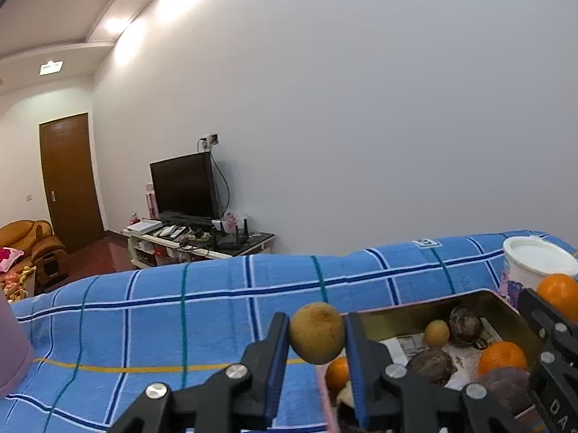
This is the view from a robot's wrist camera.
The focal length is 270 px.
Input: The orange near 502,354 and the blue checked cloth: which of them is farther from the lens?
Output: The blue checked cloth
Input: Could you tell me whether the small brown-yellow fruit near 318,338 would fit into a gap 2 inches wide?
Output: Yes
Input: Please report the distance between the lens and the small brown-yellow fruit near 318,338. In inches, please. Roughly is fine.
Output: 4 inches
